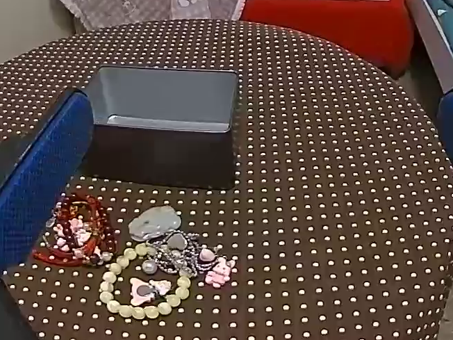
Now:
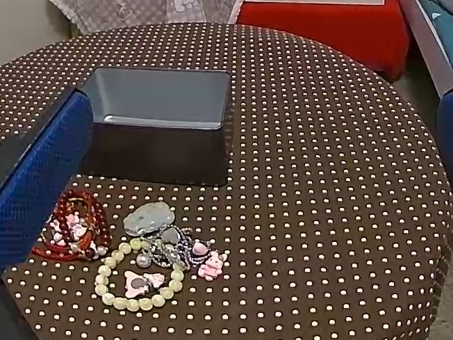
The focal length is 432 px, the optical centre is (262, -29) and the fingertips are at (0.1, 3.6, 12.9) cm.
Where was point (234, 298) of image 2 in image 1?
[242, 306]
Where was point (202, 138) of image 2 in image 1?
[209, 141]
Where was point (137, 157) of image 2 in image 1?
[140, 158]
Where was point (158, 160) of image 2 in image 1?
[159, 159]
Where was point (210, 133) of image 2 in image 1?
[217, 137]
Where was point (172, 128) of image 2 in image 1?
[179, 131]
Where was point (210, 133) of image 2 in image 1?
[218, 136]
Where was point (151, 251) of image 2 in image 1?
[157, 257]
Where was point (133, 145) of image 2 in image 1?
[135, 146]
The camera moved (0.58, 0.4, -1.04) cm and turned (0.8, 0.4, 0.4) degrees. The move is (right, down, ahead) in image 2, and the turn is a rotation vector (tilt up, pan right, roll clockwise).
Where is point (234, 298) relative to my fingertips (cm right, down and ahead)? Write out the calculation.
Match in image 1: (242, 306)
Lens distortion: too large to triangulate
Estimated depth ≈ 23.1 cm
Right of the camera ≈ -1.9 cm
Down from the camera ≈ 22.2 cm
From the fingertips = (right, down, depth) - fingertips = (-1.9, 22.2, 23.1) - (0.1, 3.6, 12.9) = (-2.0, 18.6, 10.2) cm
Between the fingers? no
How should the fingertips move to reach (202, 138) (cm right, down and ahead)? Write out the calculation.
Match in image 1: (209, 141)
Lens distortion: large, but it has little effect on this depth
Corrected for the turn = (209, 141) rotated by (-0.8, -0.4, -0.4) degrees = (207, 149)
Disparity in y = 149 - 138 = 11 px
Pixels from centre = 149 - (-29) = 178 px
Depth = (focal length · move down - pixels from centre · move ahead) / disparity = (432 · 0.4 - 178 · (-1.04)) / 11 = (172.8 - (-185.12)) / 11 = 357.92 / 11 = 32.5 cm
Right of the camera ≈ -4.8 cm
Down from the camera ≈ 13.4 cm
From the fingertips = (right, down, depth) - fingertips = (-4.8, 13.4, 32.5) - (0.1, 3.6, 12.9) = (-4.9, 9.8, 19.6) cm
Between the fingers? no
